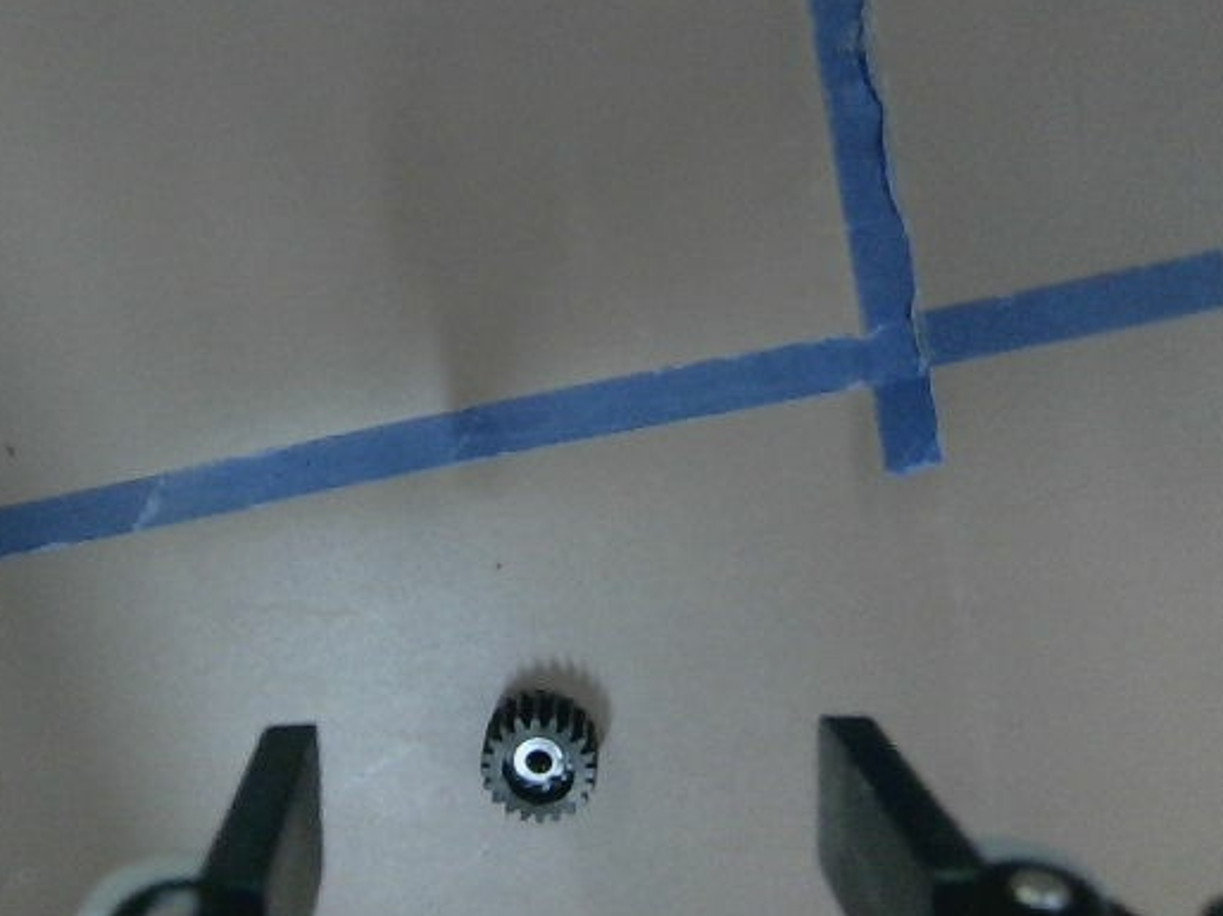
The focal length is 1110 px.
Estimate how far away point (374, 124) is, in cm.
19.4
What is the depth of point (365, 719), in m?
0.22
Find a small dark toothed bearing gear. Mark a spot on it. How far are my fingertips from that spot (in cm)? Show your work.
Where the fingertips would meet: at (564, 769), depth ≈ 16.0 cm
Small dark toothed bearing gear: at (538, 741), depth ≈ 21.0 cm
Forward = object depth - fingertip depth = 21.0 - 16.0 = 5.0 cm
Right of the fingertips ≈ -0.1 cm
Down from the fingertips ≈ 1.2 cm
Distance = sqrt(forward^2 + right^2 + down^2) = sqrt(5.0^2 + (-0.1)^2 + 1.2^2) = 5.1 cm
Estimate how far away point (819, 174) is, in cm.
18.9
